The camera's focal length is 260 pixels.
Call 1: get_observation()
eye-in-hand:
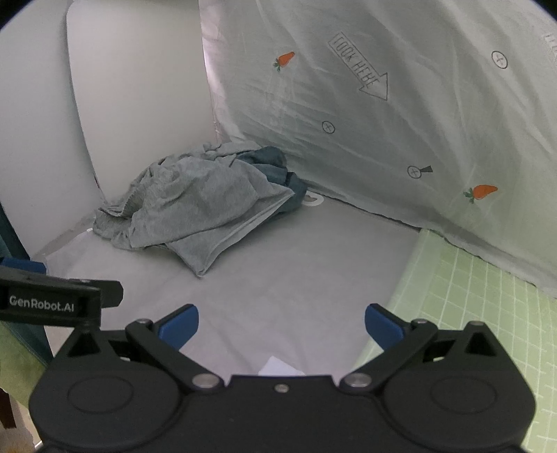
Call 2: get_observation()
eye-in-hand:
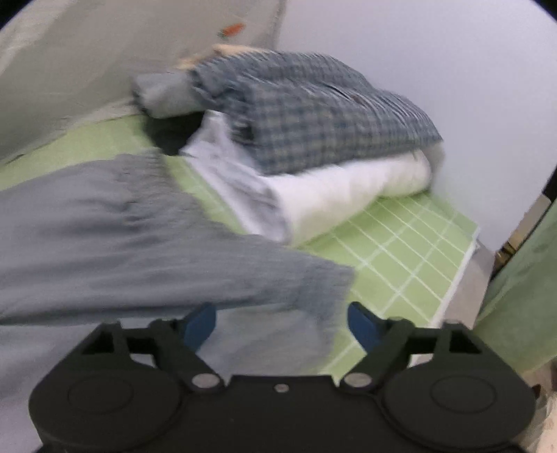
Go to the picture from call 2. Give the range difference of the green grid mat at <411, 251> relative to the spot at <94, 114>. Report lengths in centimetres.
Looks like -10.9 cm.
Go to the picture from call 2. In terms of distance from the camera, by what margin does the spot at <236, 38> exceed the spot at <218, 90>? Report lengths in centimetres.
The gap is 21.8 cm.
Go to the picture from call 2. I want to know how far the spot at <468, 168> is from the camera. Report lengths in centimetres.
Around 31.7 cm.
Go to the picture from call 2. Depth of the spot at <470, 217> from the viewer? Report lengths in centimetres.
Roughly 34.1 cm.
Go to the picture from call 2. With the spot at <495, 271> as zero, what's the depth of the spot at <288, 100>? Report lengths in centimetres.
Something like -9.4 cm.
